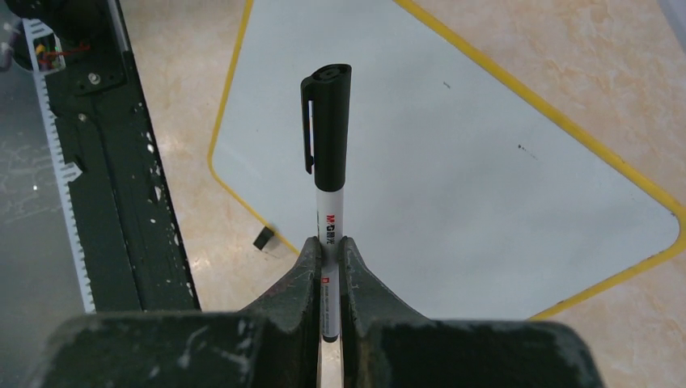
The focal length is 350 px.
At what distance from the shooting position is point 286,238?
40.7 centimetres

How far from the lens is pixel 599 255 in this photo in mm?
230

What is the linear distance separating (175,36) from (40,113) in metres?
0.204

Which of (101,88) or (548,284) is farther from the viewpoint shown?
(101,88)

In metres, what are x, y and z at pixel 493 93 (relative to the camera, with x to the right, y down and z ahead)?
(0.095, -0.066, 0.221)

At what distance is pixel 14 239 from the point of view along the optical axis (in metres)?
0.431

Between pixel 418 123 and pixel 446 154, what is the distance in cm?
3.1

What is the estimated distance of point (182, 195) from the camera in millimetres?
444

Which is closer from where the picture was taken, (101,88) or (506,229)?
(506,229)

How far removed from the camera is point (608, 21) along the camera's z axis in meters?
0.472

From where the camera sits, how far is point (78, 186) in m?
0.439

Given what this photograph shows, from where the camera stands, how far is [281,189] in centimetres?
37.1

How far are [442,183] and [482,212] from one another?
1.42 inches

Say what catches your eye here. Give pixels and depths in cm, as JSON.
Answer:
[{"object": "marker pen", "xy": [328, 162], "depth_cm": 11.4}, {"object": "whiteboard", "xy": [452, 186], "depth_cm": 26.4}]

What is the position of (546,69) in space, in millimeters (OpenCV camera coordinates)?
(271, -170, 462)

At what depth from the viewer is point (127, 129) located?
0.456 meters

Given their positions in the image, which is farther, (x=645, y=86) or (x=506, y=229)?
(x=645, y=86)

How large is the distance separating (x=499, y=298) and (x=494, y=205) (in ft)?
0.270
